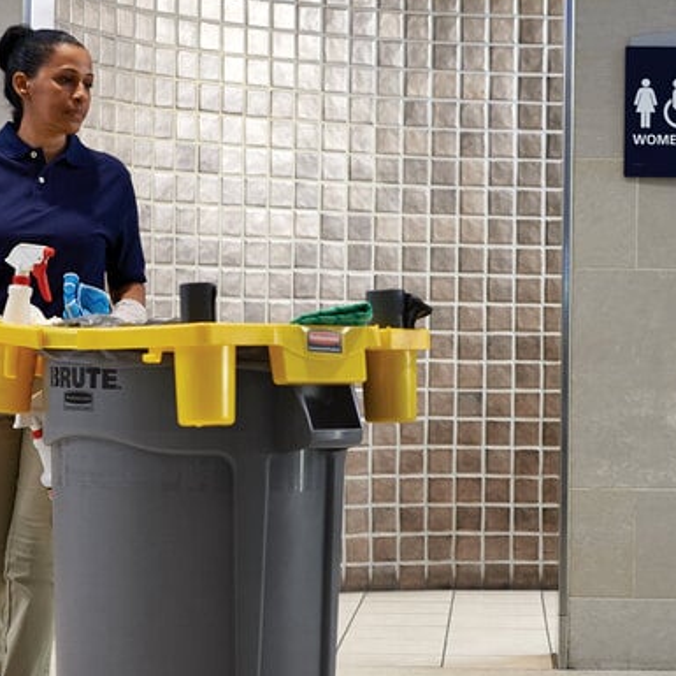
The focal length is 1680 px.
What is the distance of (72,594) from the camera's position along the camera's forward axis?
2.75 meters

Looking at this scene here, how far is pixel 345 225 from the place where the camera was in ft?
20.2

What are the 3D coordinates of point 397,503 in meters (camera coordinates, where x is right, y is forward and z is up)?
(0.22, 6.28, -0.62)

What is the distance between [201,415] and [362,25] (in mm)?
3885

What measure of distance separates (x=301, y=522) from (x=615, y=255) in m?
2.00

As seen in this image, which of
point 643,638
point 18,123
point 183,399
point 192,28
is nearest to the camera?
point 183,399

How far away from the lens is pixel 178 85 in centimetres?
585

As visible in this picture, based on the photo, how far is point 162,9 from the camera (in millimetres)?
5768

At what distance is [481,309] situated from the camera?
20.7ft

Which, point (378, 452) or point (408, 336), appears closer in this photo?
point (408, 336)

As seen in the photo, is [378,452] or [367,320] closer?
[367,320]

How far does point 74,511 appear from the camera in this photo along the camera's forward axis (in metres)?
2.75

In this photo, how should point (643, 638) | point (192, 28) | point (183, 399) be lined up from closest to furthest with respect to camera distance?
point (183, 399), point (643, 638), point (192, 28)

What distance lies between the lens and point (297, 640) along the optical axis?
272 cm

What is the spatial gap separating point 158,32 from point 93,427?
3.30 m

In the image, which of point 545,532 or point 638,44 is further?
point 545,532

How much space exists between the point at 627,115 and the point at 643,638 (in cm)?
138

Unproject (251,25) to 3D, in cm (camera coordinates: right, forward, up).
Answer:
(-31, 600, 111)

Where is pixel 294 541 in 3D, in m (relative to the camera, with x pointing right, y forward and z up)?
(-0.07, 2.70, -0.33)

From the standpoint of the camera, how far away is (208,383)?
2.52 m

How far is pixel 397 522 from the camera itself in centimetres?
628

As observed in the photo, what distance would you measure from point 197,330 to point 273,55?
3.66m

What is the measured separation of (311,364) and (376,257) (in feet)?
11.9
